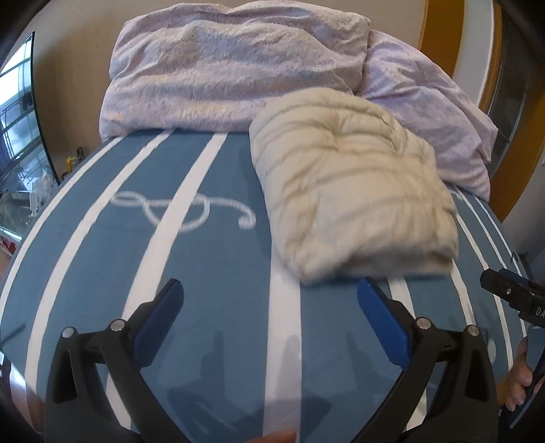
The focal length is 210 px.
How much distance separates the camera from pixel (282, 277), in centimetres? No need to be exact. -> ~20 cm
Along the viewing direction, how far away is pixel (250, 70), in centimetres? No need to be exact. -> ~35 cm
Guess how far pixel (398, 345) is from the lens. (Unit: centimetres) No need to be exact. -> ~6 cm
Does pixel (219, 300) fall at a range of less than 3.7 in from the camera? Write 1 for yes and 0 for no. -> 0
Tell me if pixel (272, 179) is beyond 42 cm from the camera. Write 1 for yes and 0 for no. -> 0
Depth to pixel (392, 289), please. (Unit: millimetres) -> ~198 mm
